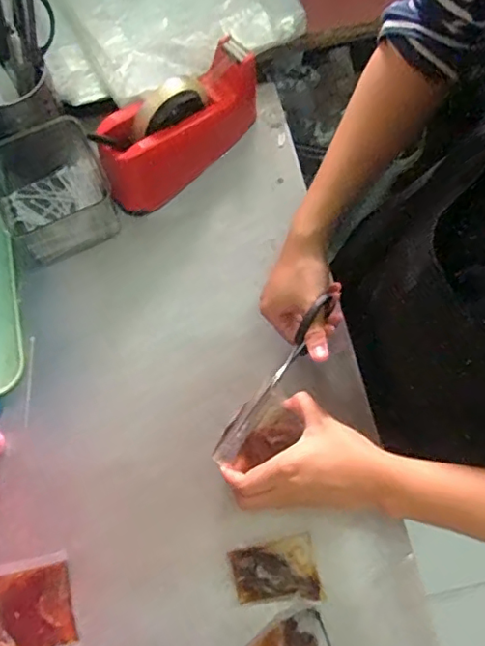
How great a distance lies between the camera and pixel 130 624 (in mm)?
493

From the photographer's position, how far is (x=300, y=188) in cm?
63.1

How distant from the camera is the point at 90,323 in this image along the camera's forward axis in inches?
22.69

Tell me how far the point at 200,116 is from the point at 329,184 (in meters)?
0.19

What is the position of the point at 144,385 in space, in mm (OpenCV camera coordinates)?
(-102, 65, 553)

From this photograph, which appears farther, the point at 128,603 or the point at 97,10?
the point at 97,10

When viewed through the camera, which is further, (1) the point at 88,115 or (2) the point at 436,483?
(1) the point at 88,115

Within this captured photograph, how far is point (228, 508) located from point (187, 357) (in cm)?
15.4

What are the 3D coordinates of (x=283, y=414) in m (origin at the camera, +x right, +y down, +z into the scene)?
(0.035, 0.082, 0.496)

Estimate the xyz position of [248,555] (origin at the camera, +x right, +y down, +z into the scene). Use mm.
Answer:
(4, 213, 506)

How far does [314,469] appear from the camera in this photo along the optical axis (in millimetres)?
441

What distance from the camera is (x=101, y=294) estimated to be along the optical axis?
587 mm

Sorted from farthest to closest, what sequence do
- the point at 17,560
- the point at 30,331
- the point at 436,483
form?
the point at 30,331
the point at 17,560
the point at 436,483

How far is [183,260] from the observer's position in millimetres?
600

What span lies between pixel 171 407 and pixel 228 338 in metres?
0.09

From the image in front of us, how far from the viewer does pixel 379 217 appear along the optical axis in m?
0.51

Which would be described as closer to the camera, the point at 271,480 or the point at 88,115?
the point at 271,480

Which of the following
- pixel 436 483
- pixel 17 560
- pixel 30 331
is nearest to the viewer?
pixel 436 483

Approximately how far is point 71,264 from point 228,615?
389 mm

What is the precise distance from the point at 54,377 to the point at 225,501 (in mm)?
216

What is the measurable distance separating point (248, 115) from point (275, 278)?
0.26 m

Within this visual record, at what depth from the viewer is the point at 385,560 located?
0.52 metres

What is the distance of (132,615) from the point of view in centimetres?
49.6
